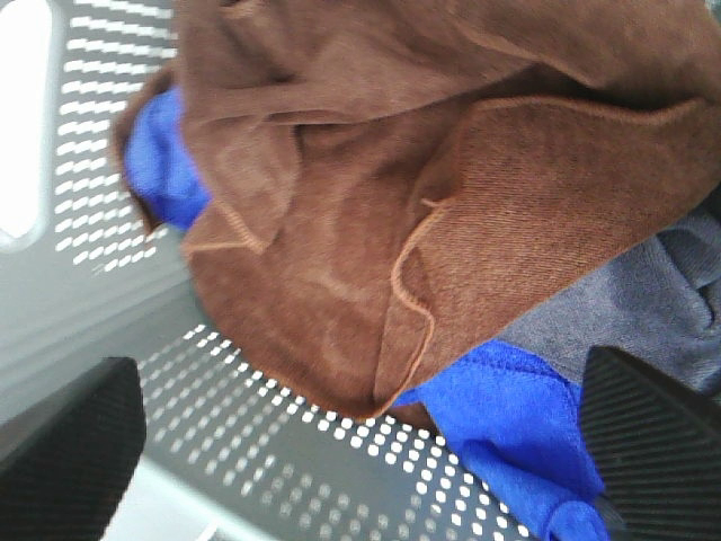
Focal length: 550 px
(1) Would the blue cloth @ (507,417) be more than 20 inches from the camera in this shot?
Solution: No
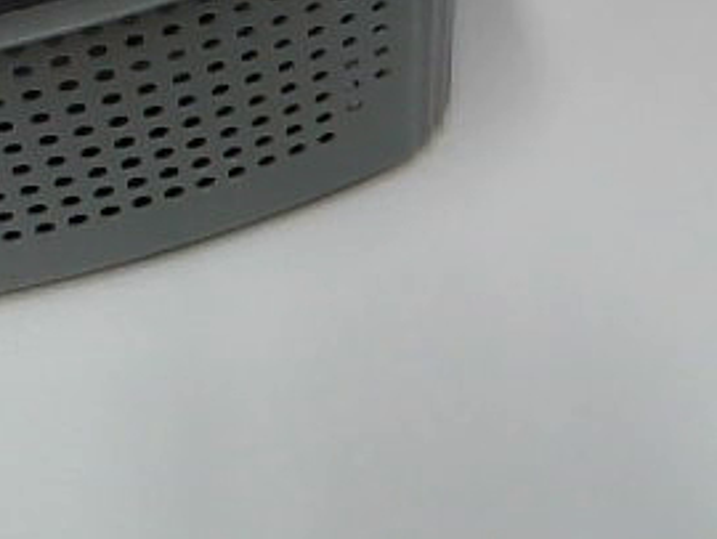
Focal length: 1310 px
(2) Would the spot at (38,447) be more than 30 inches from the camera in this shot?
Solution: No
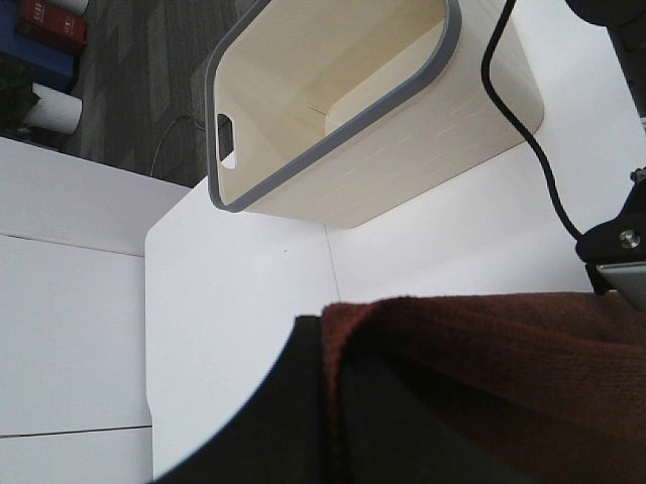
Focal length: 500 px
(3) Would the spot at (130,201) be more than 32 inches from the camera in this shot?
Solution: Yes
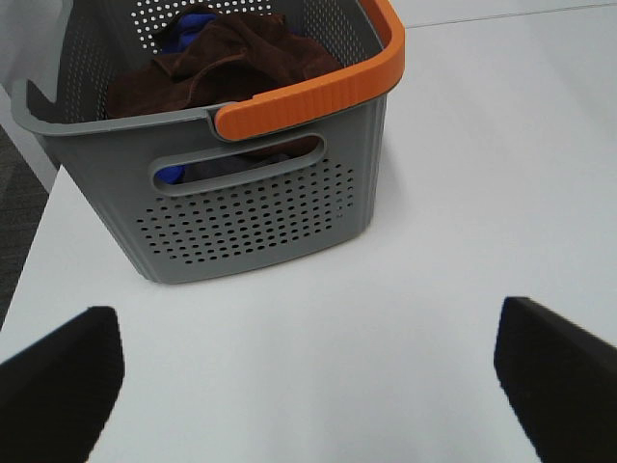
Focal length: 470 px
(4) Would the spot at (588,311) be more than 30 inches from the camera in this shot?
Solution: No
